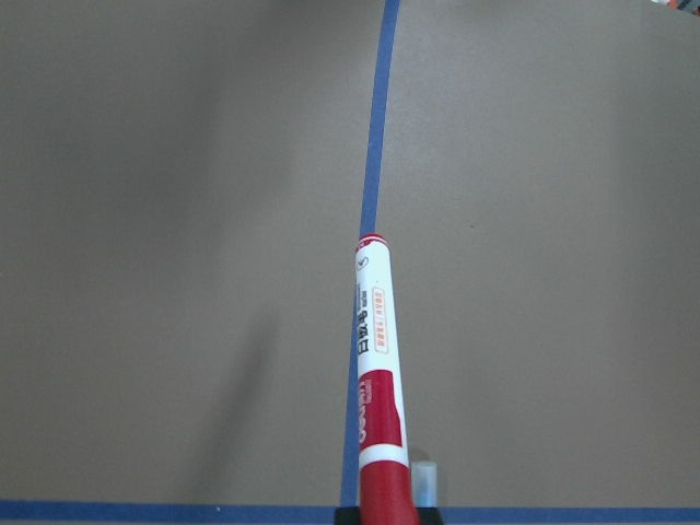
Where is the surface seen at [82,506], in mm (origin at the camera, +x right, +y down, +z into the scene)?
(-141, 128, 267)

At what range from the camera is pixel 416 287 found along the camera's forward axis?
0.33 metres

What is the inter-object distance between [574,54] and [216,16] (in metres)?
0.27

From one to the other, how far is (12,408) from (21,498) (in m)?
0.05

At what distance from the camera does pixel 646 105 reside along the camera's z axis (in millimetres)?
401

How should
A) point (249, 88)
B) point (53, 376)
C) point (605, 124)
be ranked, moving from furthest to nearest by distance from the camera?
point (605, 124), point (249, 88), point (53, 376)

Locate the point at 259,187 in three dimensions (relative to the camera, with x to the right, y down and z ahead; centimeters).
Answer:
(-5.6, -4.8, 31.3)

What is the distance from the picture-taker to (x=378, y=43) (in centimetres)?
34.6

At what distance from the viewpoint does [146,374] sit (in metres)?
0.28

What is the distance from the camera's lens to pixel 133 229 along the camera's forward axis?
291mm

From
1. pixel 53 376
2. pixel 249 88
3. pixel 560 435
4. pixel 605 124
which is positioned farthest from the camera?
pixel 605 124

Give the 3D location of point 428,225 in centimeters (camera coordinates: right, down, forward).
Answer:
(5.2, -2.6, 34.0)

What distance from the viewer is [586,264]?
1.211ft

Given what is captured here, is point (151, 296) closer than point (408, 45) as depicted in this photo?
Yes

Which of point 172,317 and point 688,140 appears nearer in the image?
point 172,317

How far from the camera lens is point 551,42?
384 mm

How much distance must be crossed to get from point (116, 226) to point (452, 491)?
260 mm

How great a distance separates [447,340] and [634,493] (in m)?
0.18

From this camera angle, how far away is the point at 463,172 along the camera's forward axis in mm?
351

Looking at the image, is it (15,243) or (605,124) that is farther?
(605,124)

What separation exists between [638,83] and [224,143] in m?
0.33

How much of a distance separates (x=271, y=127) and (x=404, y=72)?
0.10 metres

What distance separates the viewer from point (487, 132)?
14.18 inches
